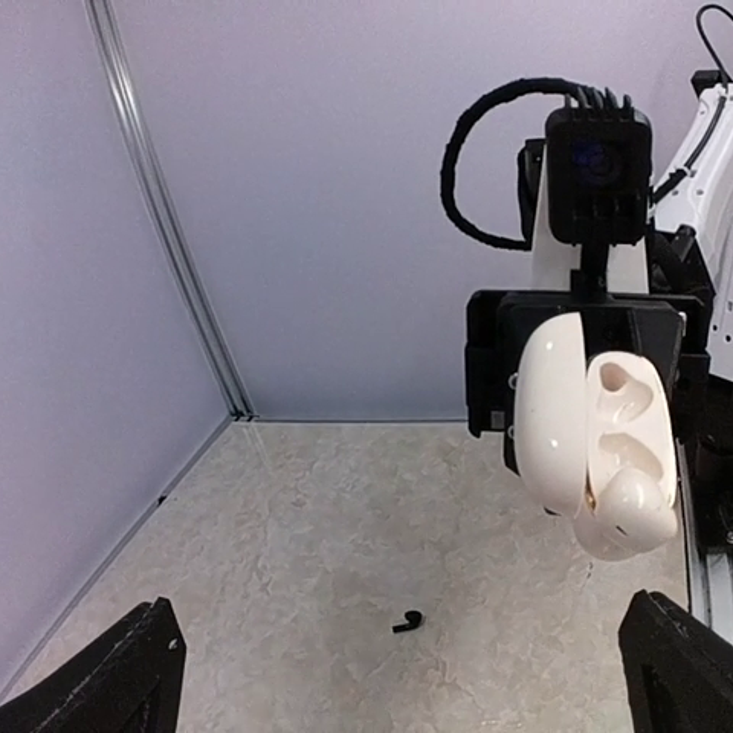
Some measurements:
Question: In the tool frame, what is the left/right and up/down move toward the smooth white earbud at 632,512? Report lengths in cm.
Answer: right: 4.7 cm; up: 1.7 cm

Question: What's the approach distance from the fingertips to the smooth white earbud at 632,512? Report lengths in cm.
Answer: 1.4 cm

